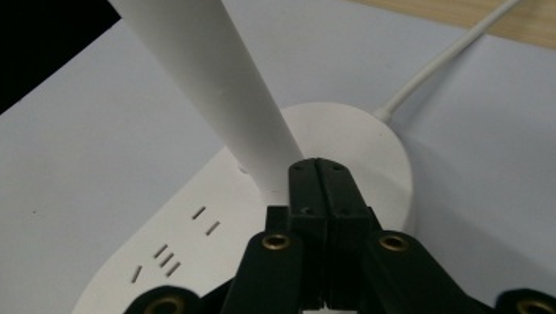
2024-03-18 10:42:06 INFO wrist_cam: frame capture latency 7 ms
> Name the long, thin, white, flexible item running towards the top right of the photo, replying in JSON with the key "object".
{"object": "cable"}
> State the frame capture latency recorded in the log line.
The frame capture latency recorded is 7 ms.
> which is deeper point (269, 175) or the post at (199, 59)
Point (269, 175).
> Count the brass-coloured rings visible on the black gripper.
There are four brass-coloured rings visible on the gripper.
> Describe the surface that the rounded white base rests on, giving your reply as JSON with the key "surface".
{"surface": "a plain, flat, pale grey-white surface"}
